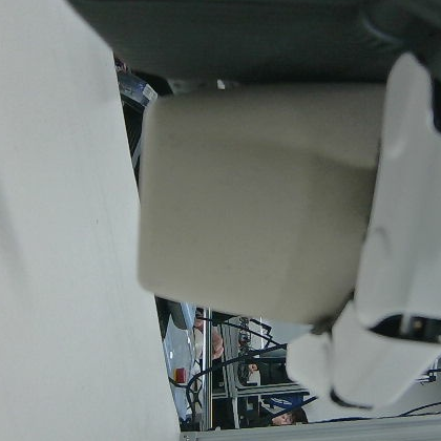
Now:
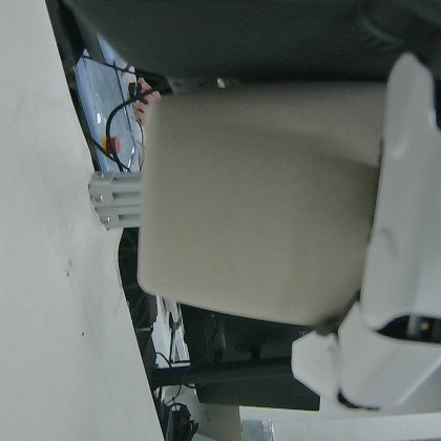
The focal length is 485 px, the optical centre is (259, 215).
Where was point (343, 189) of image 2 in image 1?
moved
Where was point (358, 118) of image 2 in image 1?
moved
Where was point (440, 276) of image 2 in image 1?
moved
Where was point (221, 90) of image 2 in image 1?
moved
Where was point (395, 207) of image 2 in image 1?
moved
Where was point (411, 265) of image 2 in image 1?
moved
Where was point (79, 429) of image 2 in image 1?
out of view
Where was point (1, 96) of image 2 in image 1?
[140, 426]
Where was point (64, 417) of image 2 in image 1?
out of view
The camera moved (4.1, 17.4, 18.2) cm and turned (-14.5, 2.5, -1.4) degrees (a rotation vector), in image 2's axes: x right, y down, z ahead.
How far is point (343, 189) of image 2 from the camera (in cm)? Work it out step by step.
Match in image 1: it moved, so can't triangulate
Estimated depth ~ 9.7 cm
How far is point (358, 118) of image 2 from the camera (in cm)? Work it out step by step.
Match in image 1: it moved, so can't triangulate
Estimated depth ~ 9.7 cm
